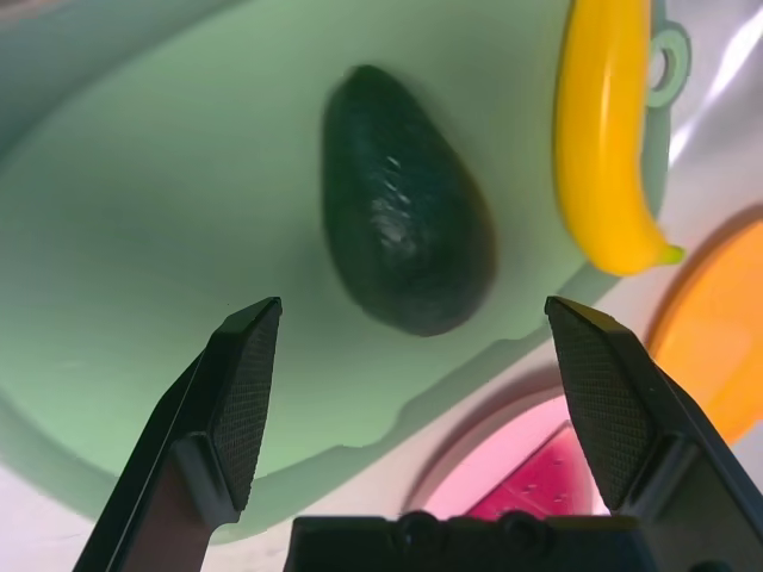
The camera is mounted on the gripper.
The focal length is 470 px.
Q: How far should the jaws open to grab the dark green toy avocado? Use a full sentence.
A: The span of the dark green toy avocado from edge to edge is 57 millimeters.
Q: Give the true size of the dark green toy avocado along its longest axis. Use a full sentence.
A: The estimated length of the dark green toy avocado is 95 millimeters.
